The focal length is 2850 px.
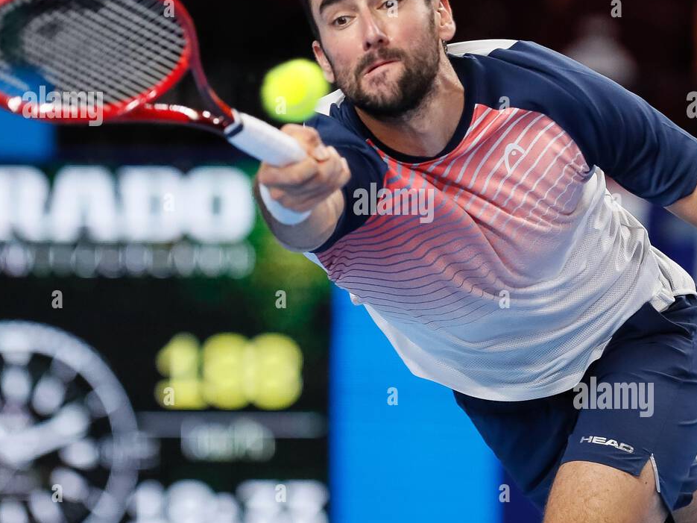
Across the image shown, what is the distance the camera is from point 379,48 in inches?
278

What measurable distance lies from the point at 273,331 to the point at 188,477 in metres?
0.73

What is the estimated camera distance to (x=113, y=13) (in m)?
7.30

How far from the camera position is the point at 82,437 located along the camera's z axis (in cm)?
1217

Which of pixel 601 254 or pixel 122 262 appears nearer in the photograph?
pixel 601 254

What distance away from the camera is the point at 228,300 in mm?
12199

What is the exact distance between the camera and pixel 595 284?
763 cm

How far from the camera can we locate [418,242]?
7279mm

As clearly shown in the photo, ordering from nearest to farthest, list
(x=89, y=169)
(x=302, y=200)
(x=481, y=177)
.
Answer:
(x=302, y=200) → (x=481, y=177) → (x=89, y=169)

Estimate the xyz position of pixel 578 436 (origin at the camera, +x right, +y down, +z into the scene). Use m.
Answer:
(0.59, 0.45, 7.35)

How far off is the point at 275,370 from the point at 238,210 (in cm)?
73

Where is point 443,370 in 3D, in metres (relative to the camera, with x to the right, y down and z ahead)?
(0.26, 0.30, 7.93)

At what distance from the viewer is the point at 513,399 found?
7821 millimetres

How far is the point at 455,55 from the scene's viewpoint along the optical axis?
24.9 feet

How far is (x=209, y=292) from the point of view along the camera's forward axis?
12.2m

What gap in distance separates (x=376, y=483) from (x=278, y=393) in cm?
58

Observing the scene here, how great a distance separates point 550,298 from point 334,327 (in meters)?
4.77

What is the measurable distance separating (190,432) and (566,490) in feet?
17.4

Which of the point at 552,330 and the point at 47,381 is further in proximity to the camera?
the point at 47,381

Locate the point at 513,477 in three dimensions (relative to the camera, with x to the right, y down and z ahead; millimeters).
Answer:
(477, 626, 8257)

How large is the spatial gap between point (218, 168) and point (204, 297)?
1.88 feet

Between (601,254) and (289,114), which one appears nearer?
(601,254)

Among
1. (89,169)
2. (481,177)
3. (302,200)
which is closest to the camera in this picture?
(302,200)
